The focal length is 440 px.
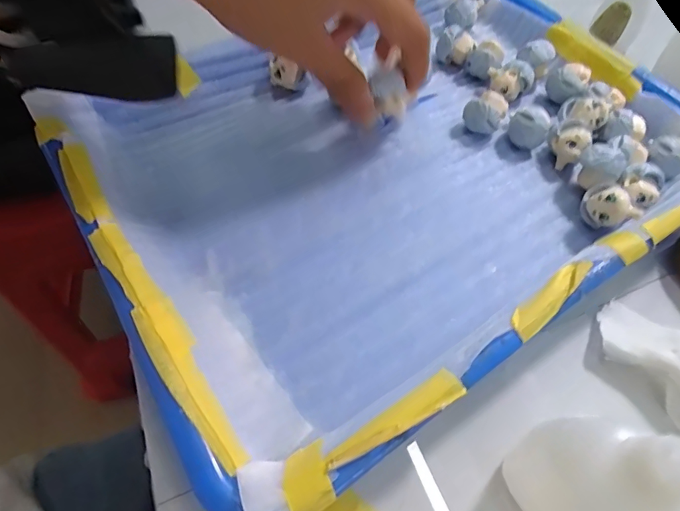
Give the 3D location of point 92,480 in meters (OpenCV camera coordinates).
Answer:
(-0.182, 0.166, 0.338)

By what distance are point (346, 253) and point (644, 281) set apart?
6.24 inches

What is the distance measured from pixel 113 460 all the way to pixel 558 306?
0.341 metres

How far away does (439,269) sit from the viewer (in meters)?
0.220

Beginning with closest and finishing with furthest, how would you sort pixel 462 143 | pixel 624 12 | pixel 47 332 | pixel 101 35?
pixel 101 35 < pixel 462 143 < pixel 624 12 < pixel 47 332

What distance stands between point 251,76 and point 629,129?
23.6 cm

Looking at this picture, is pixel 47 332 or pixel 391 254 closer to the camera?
pixel 391 254

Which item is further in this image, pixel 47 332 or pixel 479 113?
pixel 47 332

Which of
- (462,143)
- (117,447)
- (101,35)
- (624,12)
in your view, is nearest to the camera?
(101,35)

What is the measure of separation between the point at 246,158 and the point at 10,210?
16.70 inches

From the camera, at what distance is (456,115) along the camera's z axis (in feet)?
0.920

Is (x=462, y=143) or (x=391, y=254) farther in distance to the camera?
(x=462, y=143)

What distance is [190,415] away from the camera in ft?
0.532

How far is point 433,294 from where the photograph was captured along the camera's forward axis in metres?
0.214

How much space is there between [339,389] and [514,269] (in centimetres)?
10.9

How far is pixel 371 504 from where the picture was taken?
17.0 centimetres

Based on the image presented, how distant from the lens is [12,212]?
1.745 ft

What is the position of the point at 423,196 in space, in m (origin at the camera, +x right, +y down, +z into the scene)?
(0.047, -0.033, 0.242)

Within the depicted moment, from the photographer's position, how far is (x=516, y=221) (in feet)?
0.780

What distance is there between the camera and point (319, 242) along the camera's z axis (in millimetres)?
231

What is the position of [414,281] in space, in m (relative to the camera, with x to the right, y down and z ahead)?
(0.037, 0.013, 0.216)

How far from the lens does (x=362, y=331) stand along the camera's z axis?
0.207 m

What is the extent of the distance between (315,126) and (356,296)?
118 mm
